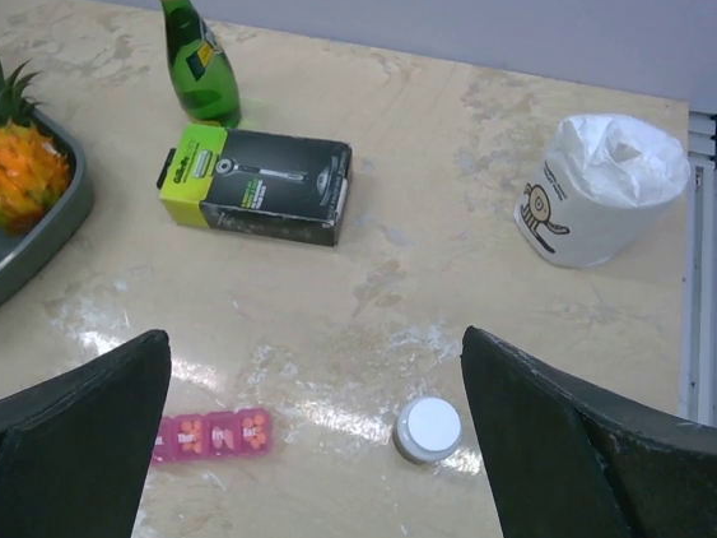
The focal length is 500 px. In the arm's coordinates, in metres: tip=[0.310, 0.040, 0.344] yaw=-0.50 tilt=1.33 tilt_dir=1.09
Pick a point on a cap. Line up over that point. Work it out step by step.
Cap: at (429, 425)
Where the gripper would land: (345, 461)
Gap right in the picture ≈ 0.065 m
Gap up in the picture ≈ 0.016 m
Picture right, in the arm's axes = (cos(yaw), sin(yaw)) = (cos(-0.50), sin(-0.50)) = (0.878, -0.479)
Picture up, in the arm's axes = (-sin(yaw), cos(yaw)) = (0.479, 0.878)
Move = gap right * picture right + gap up * picture up = 0.065 * (0.878, -0.479) + 0.016 * (0.479, 0.878) = (0.065, -0.017) m
New position = tip + move = (0.310, 0.040) + (0.065, -0.017) = (0.375, 0.023) m
Distance to move = sqrt(0.065^2 + (-0.017)^2) = 0.067 m
Lined up before moving (within 0.02 m)? 0.067 >= 0.02, so no
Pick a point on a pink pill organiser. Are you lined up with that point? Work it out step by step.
Pink pill organiser: at (217, 434)
Where the gripper would land: (345, 461)
Gap right in the picture ≈ -0.112 m
Gap up in the picture ≈ 0.021 m
Picture right, in the arm's axes = (cos(yaw), sin(yaw)) = (cos(-0.50), sin(-0.50)) = (0.878, -0.479)
Picture up, in the arm's axes = (-sin(yaw), cos(yaw)) = (0.479, 0.878)
Move = gap right * picture right + gap up * picture up = -0.112 * (0.878, -0.479) + 0.021 * (0.479, 0.878) = (-0.088, 0.072) m
New position = tip + move = (0.310, 0.040) + (-0.088, 0.072) = (0.222, 0.112) m
Distance to move = sqrt((-0.088)^2 + 0.072^2) = 0.114 m
Lined up (within 0.02 m)? 0.114 >= 0.02, so no
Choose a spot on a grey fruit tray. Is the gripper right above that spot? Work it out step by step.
Grey fruit tray: at (19, 258)
Where the gripper would land: (345, 461)
Gap right in the picture ≈ -0.311 m
Gap up in the picture ≈ 0.180 m
Picture right, in the arm's axes = (cos(yaw), sin(yaw)) = (cos(-0.50), sin(-0.50)) = (0.878, -0.479)
Picture up, in the arm's axes = (-sin(yaw), cos(yaw)) = (0.479, 0.878)
Move = gap right * picture right + gap up * picture up = -0.311 * (0.878, -0.479) + 0.180 * (0.479, 0.878) = (-0.187, 0.307) m
New position = tip + move = (0.310, 0.040) + (-0.187, 0.307) = (0.123, 0.347) m
Distance to move = sqrt((-0.187)^2 + 0.307^2) = 0.359 m
Lined up (within 0.02 m)? 0.359 >= 0.02, so no
